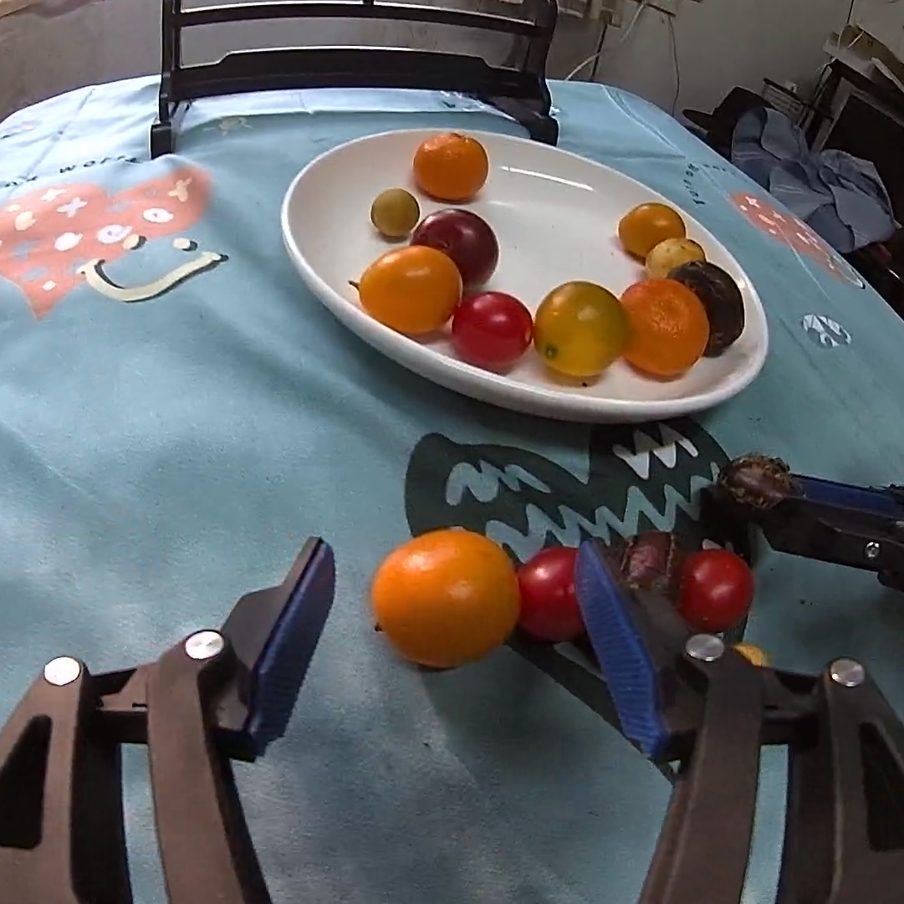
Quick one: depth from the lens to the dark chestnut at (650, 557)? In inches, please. 5.3
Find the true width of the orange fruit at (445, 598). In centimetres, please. 3.9
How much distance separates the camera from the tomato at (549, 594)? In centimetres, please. 13.4
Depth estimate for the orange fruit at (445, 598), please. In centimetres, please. 12.1
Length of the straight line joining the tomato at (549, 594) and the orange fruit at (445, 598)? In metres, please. 0.032
